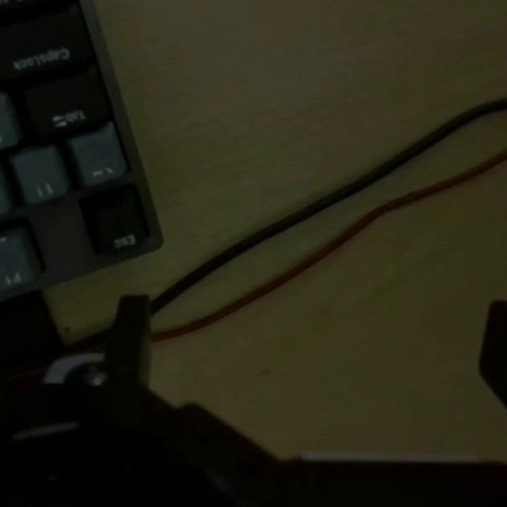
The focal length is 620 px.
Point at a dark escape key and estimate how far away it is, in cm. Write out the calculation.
Location: (116, 220)
Edge pixels: (106, 190), (124, 252)
Size in the image = sqrt((124 - 106)^2 + (252 - 190)^2) = 65 px
Real size ≈ 2.3 cm
Depth = focal length * real size / size in the image = 620 * 2.3 / 65 = 21.9 cm
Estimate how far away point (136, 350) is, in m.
0.129
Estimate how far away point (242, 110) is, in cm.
24.2
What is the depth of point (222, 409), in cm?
28.5
